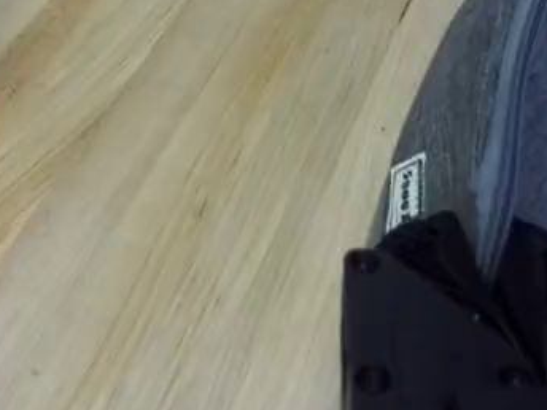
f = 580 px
**Question:** What's the depth of the point at column 183, row 11 in this frame in centimetres?
**Answer:** around 37.1 cm

**Question:** Could you work out the distance between the point at column 508, row 406 and the point at column 274, row 146 in centimetres?
**Answer:** around 22.8 cm

**Question:** Ranking the point at column 274, row 146 and the point at column 307, row 382 by distance from the camera, which comes out farther?
**Answer:** the point at column 274, row 146

**Question:** Estimate how far from the lens the point at column 315, row 135 is. Measure in centimetres.
**Answer:** around 30.6 cm

**Question:** What is the distance between the point at column 307, row 382 and the point at column 183, row 11, measured point to point in centimetres?
**Answer:** around 24.5 cm

**Question:** Taking depth into account, what's the distance between the point at column 333, row 183 and the point at column 315, row 135 in centimetres?
**Answer:** around 3.2 cm

**Question:** Find the distance between the point at column 333, row 183 and the camera. Measure in centimetres.
**Answer:** around 28.9 cm

